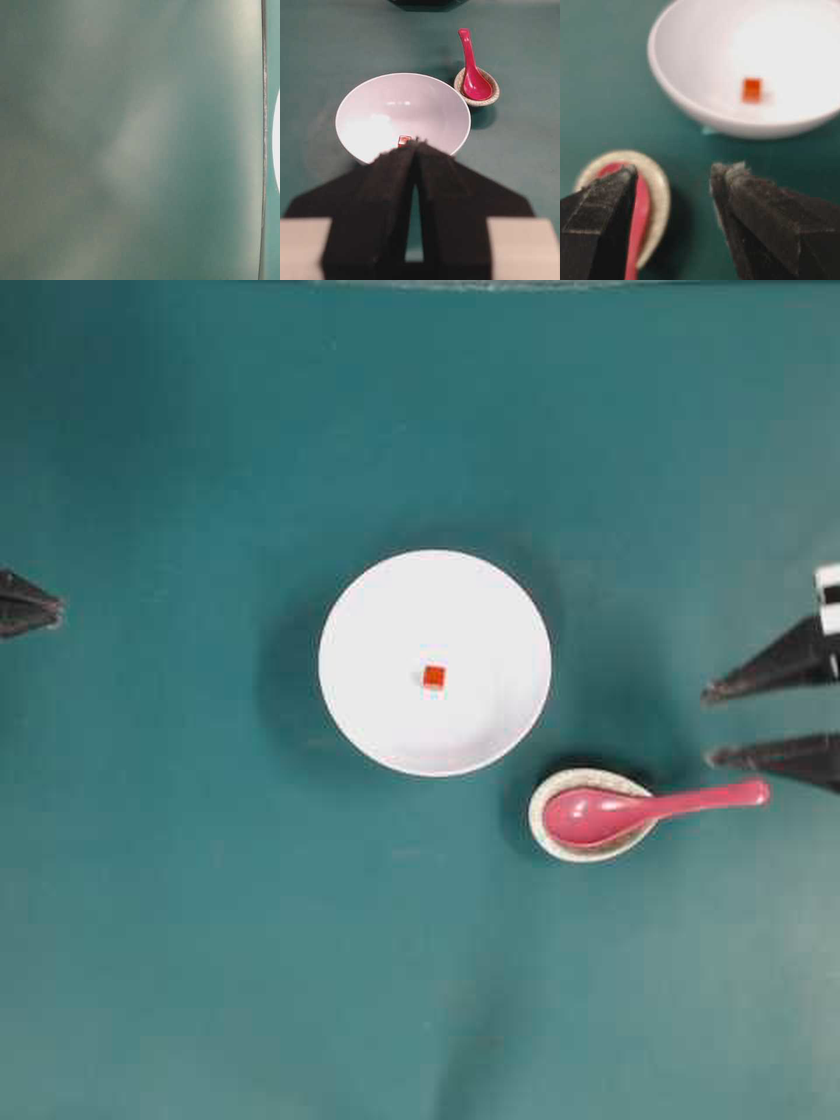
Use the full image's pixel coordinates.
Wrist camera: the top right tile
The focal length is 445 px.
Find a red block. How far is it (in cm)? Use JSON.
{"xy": [752, 89], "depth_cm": 34.1}
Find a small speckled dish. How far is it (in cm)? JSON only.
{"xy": [659, 195], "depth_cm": 29.3}
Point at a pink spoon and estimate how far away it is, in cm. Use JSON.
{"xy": [639, 215], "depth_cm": 29.1}
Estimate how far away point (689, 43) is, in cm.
36.0
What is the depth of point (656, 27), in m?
0.33
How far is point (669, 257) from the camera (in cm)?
29.1
